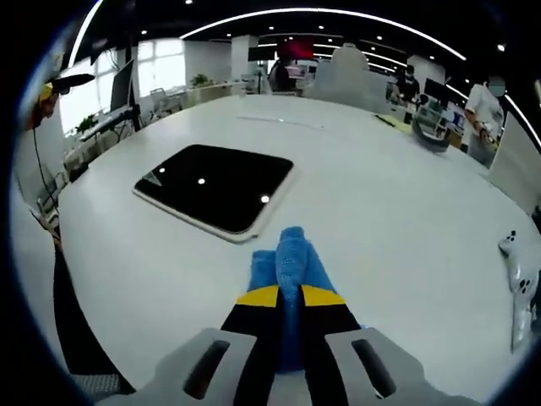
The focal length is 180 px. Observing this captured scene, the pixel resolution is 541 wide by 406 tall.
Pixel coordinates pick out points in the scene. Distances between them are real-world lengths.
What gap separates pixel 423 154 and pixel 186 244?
60.4 centimetres

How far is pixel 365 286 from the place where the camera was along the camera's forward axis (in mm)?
129

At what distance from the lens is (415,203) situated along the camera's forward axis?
8.44 inches

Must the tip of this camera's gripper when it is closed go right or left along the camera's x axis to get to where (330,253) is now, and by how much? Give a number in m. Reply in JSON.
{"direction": "right", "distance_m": 0.034}

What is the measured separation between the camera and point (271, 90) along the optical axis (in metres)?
1.834

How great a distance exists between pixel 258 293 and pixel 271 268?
4.0cm

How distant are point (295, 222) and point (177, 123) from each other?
0.585m

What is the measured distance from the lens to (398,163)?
12.33 inches

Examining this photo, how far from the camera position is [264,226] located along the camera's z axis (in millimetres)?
178

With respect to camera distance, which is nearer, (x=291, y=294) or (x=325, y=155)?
(x=291, y=294)

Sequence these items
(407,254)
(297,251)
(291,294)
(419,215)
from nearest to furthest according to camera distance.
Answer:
(291,294), (297,251), (407,254), (419,215)

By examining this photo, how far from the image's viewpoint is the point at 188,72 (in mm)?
3709

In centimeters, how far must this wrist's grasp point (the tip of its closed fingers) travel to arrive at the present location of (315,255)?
2.5

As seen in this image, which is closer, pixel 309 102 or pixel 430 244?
pixel 430 244

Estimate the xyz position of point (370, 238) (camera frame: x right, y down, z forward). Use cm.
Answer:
(9.3, 3.2, 16.7)

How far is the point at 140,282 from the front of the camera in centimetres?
11.7

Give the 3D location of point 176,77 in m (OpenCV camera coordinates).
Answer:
(-3.050, -3.781, 3.473)

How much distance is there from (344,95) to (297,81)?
187.8cm

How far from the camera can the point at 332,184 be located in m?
0.235

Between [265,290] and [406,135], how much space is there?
726 mm

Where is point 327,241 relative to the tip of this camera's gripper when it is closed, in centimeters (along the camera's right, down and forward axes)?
(3.3, -2.3, 3.8)

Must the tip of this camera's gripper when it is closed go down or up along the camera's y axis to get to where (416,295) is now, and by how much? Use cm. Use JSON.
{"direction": "down", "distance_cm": 2.6}

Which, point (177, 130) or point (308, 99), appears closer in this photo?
point (177, 130)

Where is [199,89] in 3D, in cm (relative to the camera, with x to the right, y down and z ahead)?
(-170.6, -245.6, 282.4)

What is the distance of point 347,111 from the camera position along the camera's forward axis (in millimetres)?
706

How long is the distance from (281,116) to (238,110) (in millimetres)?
199

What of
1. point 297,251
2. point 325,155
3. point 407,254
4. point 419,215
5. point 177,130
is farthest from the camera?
point 177,130
